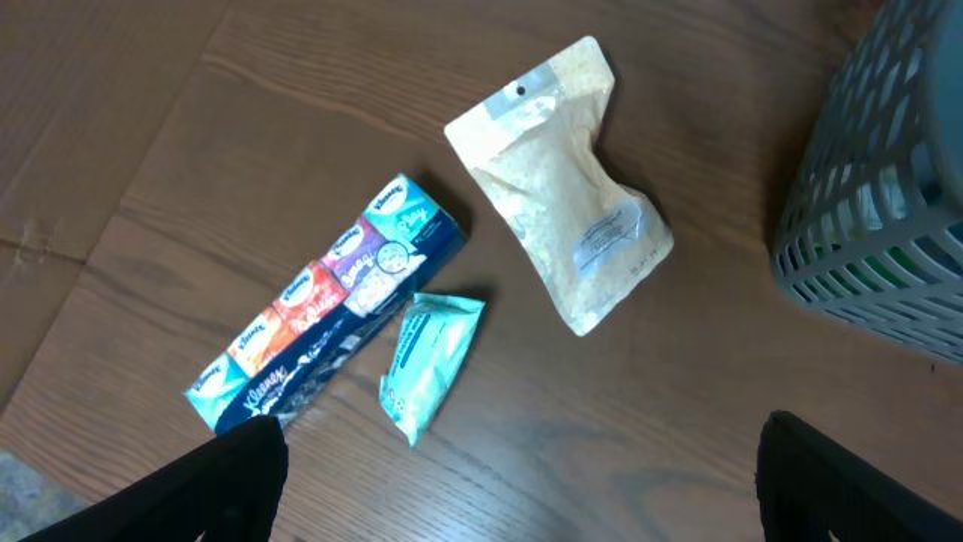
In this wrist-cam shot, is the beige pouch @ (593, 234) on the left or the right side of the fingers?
Right.
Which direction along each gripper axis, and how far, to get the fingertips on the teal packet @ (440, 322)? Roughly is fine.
Left by 4 cm, down by 14 cm and forward by 27 cm.
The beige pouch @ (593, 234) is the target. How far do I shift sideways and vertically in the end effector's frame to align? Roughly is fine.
Right by 9 cm and down by 7 cm.
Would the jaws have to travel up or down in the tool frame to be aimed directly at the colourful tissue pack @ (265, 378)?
Down.
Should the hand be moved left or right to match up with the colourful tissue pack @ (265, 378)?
Left.
